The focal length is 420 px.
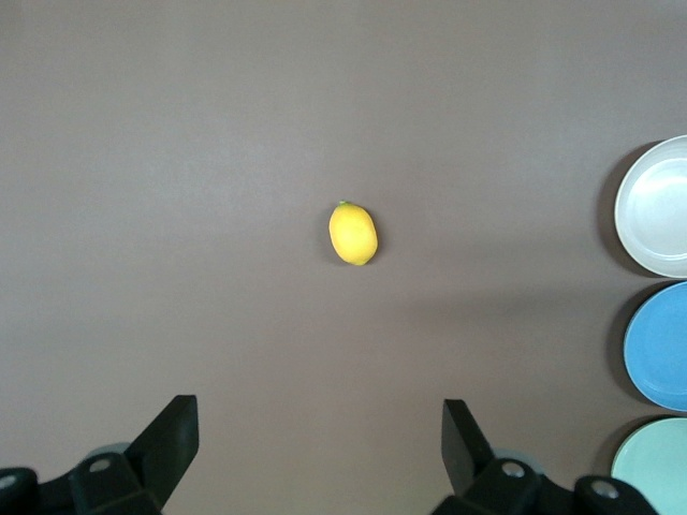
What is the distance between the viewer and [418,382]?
642 mm

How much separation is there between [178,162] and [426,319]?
1.434ft

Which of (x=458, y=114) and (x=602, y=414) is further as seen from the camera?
(x=602, y=414)

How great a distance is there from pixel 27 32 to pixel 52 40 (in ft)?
0.118

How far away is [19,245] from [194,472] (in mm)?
454

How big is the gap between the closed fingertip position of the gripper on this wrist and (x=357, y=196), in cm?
47.4

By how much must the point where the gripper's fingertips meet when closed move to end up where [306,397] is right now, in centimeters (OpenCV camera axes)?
(-5.3, 15.0, 48.8)

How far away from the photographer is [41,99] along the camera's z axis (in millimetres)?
608

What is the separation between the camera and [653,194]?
577mm

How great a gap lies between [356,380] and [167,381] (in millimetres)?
300

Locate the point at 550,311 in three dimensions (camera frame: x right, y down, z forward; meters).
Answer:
(0.304, 0.074, 0.620)

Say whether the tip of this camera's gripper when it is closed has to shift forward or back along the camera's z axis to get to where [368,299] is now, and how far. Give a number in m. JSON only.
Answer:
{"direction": "forward", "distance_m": 0.465}

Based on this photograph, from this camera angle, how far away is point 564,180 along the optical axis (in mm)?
594

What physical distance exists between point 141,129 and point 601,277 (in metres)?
0.713

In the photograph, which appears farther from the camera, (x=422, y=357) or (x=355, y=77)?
(x=422, y=357)

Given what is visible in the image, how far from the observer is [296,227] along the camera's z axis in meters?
0.619

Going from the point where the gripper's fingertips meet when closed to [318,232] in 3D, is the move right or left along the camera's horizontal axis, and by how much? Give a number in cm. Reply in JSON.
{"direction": "left", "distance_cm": 3.2}

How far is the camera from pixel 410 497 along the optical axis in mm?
667

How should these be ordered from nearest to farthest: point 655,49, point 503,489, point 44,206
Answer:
1. point 503,489
2. point 655,49
3. point 44,206

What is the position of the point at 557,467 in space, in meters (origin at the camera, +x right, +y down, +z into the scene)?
(0.333, 0.324, 0.650)

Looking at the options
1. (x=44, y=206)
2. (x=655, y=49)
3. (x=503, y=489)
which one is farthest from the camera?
(x=44, y=206)

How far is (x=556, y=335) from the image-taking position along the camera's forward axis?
62.4 centimetres

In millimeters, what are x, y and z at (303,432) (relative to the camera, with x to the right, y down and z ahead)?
(-69, 272, 661)

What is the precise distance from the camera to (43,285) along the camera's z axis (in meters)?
0.645

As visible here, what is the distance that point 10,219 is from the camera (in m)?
0.633

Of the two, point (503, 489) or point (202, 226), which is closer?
point (503, 489)

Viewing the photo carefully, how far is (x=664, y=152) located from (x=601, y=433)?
425 millimetres
